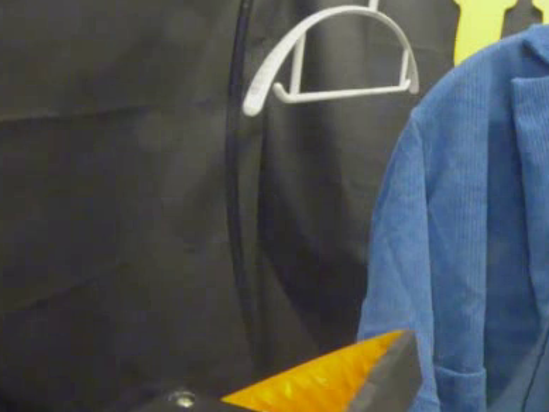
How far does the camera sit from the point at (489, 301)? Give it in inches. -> 17.0in.
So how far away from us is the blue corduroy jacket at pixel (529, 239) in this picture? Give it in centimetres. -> 36.5cm.
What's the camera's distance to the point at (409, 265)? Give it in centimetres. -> 34.9cm.
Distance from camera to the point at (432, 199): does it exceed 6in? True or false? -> True.
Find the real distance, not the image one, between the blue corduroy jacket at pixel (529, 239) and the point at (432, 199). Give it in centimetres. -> 10.6cm.
